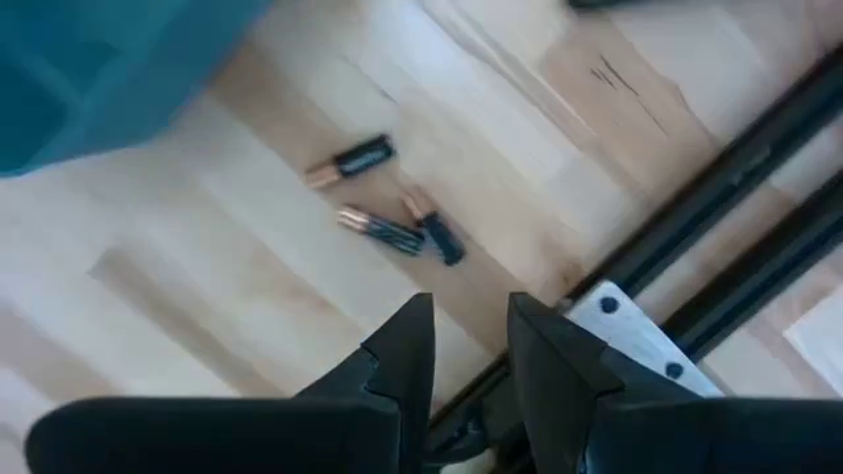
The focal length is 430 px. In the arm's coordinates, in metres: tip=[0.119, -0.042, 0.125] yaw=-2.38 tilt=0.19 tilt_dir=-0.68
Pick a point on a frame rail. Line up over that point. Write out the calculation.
Frame rail: at (697, 208)
Spot straight below the gripper: (451, 234)
Error right in the image ≈ 0.127 m
Error up in the image ≈ 0.016 m
Image right, in the arm's axes = (cos(yaw), sin(yaw)) = (cos(-2.38), sin(-2.38)) = (-0.724, -0.690)
Image up, in the arm's axes = (-sin(yaw), cos(yaw)) = (0.690, -0.724)
Move = error right * image right + error up * image up = 0.127 * (-0.724, -0.690) + 0.016 * (0.690, -0.724) = (-0.081, -0.099) m
Goal = tip + move = (0.119, -0.042) + (-0.081, -0.099) = (0.038, -0.141) m
Distance to move = sqrt((-0.081)^2 + (-0.099)^2) = 0.128 m
Lined up to begin with (within 0.02 m)? 0.128 >= 0.02, so no
